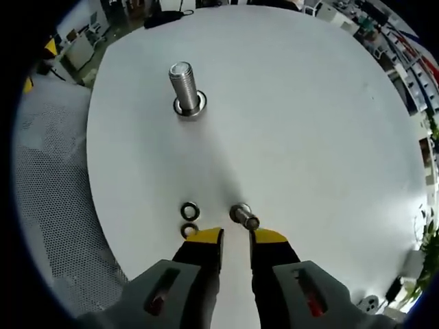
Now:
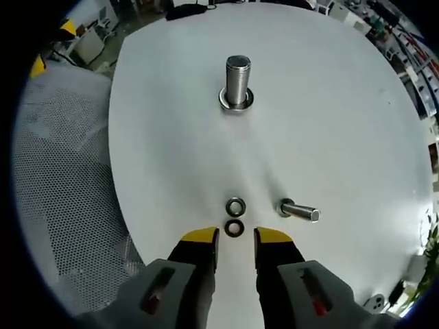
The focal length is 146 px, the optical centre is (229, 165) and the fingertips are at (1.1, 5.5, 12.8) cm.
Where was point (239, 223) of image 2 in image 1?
[194, 226]
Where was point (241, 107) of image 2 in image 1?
[194, 112]
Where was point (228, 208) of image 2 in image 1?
[183, 212]
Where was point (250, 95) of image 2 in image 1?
[203, 100]
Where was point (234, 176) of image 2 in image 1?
[188, 181]
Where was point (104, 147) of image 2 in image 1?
[83, 158]
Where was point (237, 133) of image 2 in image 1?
[193, 139]
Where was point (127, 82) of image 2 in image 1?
[105, 92]
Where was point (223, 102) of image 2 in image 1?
[178, 108]
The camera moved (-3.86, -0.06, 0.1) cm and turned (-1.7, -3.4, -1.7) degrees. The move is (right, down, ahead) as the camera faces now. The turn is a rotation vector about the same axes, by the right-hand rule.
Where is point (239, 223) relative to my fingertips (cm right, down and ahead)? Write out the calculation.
Match in image 1: (194, 226)
Lens distortion: too large to triangulate
Depth ≈ 13.6 cm
Right of the camera ≈ 1.0 cm
Down from the camera ≈ 5.7 cm
From the fingertips = (right, down, depth) - fingertips = (1.0, 5.7, 13.6) - (1.1, 5.5, 12.8) = (-0.1, 0.2, 0.8) cm
Is that point where the fingertips would close? maybe
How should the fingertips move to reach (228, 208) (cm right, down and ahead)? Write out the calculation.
Match in image 1: (183, 212)
Lens distortion: too large to triangulate
Depth ≈ 13.9 cm
Right of the camera = (x - centre x) · depth / focal length = (228 - 229) · 13.9 / 146 = -0.1 cm
Down from the camera = (y - centre y) · depth / focal length = (208 - 165) · 13.9 / 146 = 4.1 cm
From the fingertips = (right, down, depth) - fingertips = (-0.1, 4.1, 13.9) - (1.1, 5.5, 12.8) = (-1.2, -1.4, 1.1) cm
Is that point where the fingertips would close? maybe
